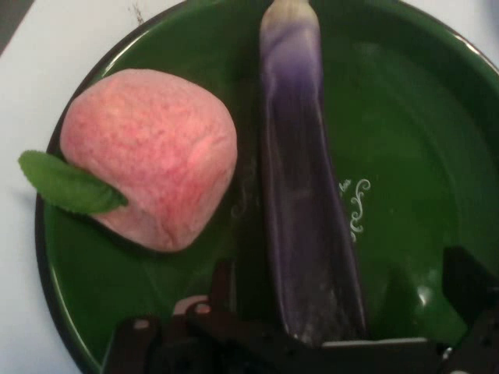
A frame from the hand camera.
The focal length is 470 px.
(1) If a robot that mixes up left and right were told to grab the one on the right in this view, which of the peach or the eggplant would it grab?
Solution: The peach
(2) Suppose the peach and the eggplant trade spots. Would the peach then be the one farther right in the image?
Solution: Yes
